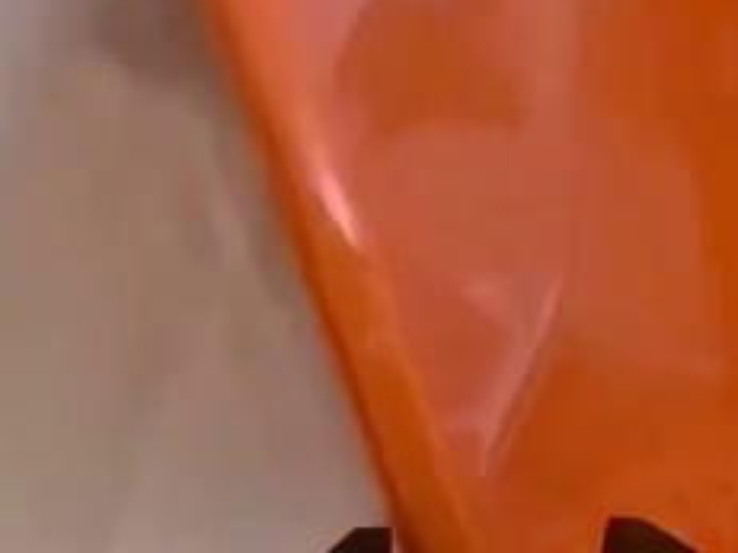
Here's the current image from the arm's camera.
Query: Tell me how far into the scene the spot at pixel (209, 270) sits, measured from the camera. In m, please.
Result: 0.160 m
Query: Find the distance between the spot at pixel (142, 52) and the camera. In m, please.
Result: 0.157 m
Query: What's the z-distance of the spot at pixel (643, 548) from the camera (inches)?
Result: 3.8 in
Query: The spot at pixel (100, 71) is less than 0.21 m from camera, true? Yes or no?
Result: Yes
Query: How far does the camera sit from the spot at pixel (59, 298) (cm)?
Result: 15.2 cm
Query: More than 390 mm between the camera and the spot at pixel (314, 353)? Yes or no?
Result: No
